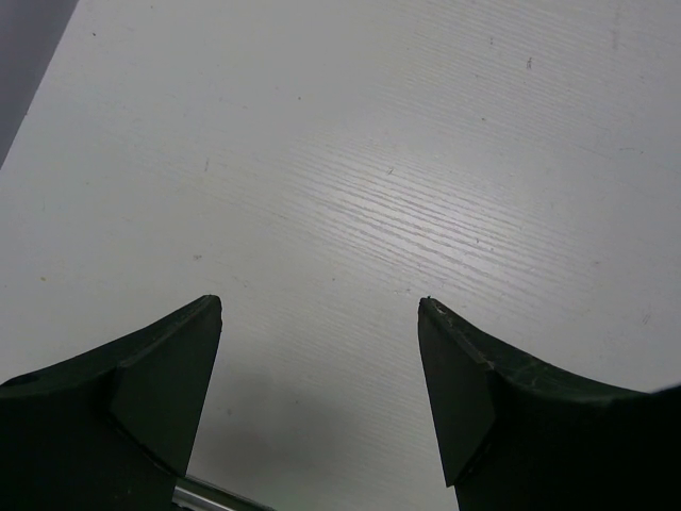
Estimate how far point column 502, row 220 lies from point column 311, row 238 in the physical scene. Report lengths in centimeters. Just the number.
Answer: 13.0
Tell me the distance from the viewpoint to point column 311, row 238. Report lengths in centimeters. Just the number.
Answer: 28.2
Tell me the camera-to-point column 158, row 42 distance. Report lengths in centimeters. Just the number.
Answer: 29.7
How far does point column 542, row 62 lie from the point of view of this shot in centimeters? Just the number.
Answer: 29.0
